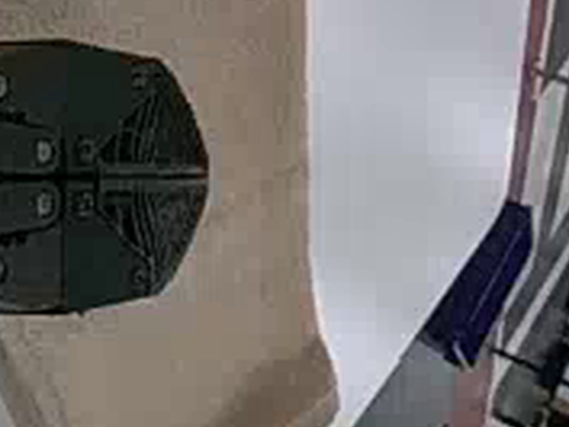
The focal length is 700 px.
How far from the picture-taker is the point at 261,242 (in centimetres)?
38.8

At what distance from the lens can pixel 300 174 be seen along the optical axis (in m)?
0.38

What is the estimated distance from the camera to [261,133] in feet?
1.15

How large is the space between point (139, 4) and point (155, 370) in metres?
0.18

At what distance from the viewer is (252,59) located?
0.32 meters

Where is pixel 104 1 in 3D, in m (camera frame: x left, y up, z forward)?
(0.061, 0.075, 0.259)

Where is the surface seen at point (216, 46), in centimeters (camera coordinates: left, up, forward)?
(2.7, 7.1, 30.6)

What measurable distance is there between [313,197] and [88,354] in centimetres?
17.3

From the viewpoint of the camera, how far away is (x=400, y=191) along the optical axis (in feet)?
1.83

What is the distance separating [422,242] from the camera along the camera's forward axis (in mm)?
652

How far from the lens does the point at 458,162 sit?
25.60 inches

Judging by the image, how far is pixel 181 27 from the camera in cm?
28.8

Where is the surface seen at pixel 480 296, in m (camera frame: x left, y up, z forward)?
(-0.652, -0.281, 2.264)

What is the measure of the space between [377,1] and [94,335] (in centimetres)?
24.1

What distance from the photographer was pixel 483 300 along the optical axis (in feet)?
7.45
